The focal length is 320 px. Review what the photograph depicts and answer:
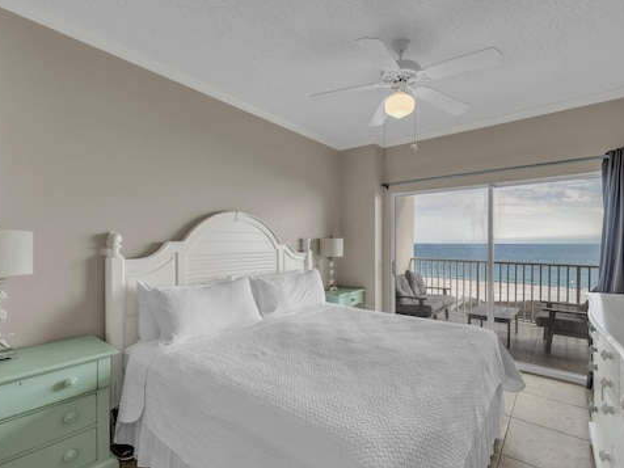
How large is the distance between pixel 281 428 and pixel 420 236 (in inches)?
135

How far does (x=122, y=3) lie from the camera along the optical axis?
6.42ft

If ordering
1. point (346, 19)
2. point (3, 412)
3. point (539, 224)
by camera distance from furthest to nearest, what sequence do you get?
point (539, 224)
point (346, 19)
point (3, 412)

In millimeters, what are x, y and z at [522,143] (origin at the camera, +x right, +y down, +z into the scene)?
(2171, -923, 3135)

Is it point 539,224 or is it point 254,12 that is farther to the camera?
point 539,224

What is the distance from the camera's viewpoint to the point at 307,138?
3.92 meters

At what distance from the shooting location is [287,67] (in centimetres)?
250

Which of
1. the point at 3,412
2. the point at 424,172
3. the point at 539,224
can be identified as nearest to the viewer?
the point at 3,412

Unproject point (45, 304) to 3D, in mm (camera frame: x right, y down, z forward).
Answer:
(-1571, 428, 2020)

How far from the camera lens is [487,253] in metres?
3.38

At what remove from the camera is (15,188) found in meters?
1.96

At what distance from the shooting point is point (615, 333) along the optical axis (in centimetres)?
116

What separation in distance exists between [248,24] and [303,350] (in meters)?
2.01

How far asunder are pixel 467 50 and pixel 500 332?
118 inches

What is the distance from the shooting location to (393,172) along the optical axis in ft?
13.5

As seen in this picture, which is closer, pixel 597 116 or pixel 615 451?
pixel 615 451

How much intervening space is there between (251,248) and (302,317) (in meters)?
0.89

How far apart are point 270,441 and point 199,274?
178 cm

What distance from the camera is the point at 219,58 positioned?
2.44 m

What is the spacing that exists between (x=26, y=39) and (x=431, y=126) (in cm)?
340

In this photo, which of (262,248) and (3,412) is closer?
(3,412)

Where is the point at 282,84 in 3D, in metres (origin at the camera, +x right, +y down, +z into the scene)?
(-0.23, -1.25, 2.77)

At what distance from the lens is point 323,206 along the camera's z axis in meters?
4.12
